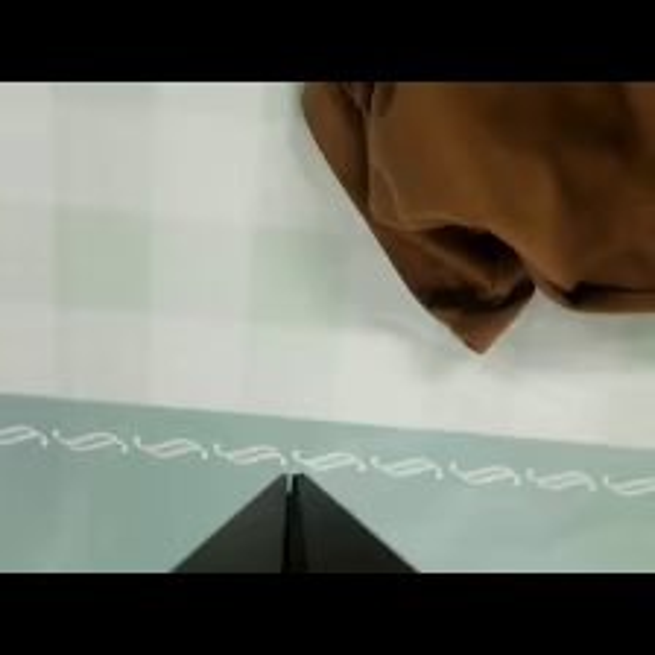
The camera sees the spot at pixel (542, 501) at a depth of 12.8 in.
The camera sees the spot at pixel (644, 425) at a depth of 12.4 in.
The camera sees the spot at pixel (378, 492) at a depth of 12.7 in.
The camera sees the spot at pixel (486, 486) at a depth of 12.7 in.
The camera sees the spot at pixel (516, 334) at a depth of 11.8 in.
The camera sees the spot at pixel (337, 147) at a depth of 10.3 in.
